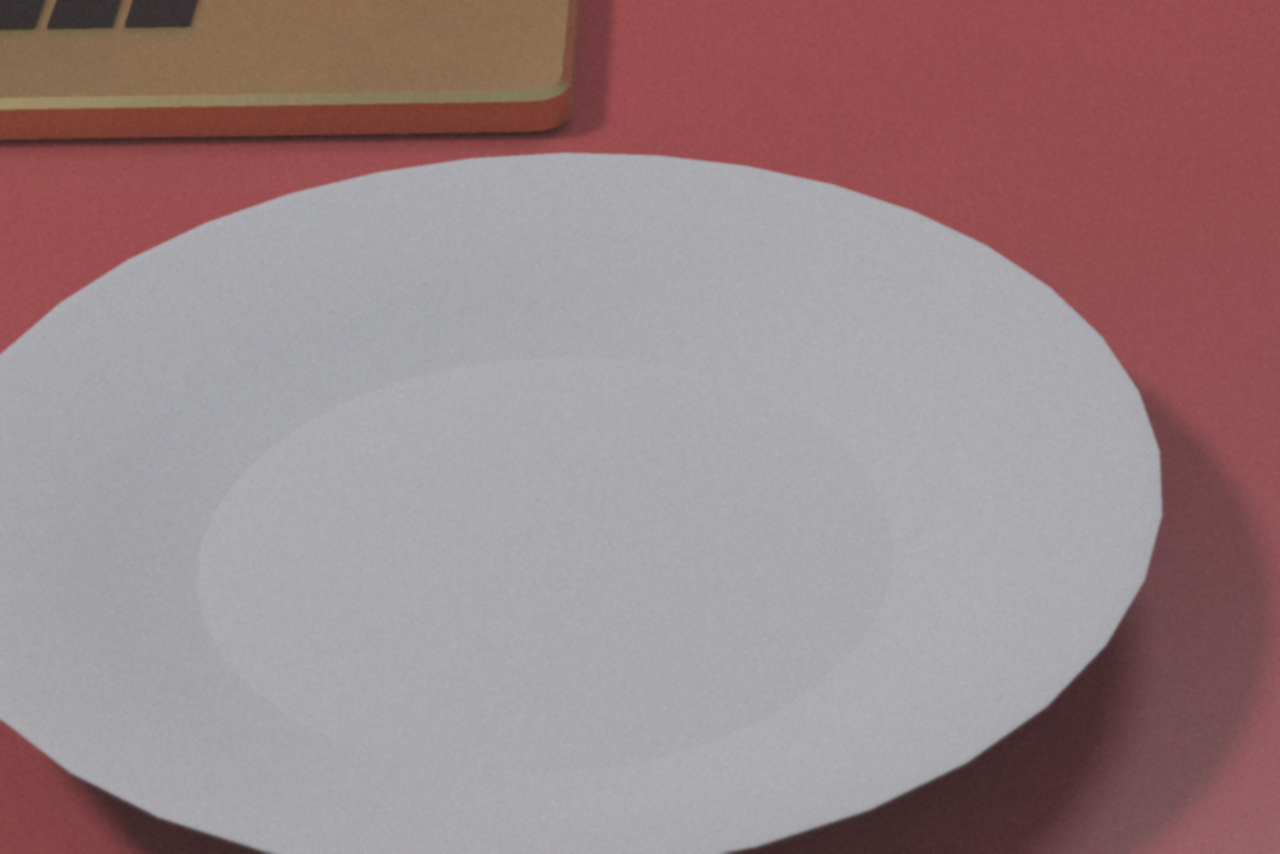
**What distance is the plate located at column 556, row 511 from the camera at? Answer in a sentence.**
From the look of it, the plate located at column 556, row 511 is 0.648 m from the camera.

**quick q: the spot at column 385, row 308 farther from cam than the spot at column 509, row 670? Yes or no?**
Yes.

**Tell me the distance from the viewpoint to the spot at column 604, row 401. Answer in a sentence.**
The z-distance from the camera to the spot at column 604, row 401 is 0.679 m.

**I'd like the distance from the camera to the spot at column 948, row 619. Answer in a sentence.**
Along the camera's viewing axis, the spot at column 948, row 619 is 0.608 m out.

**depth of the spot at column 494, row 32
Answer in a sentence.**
Looking through the camera, the spot at column 494, row 32 is about 0.797 m away.

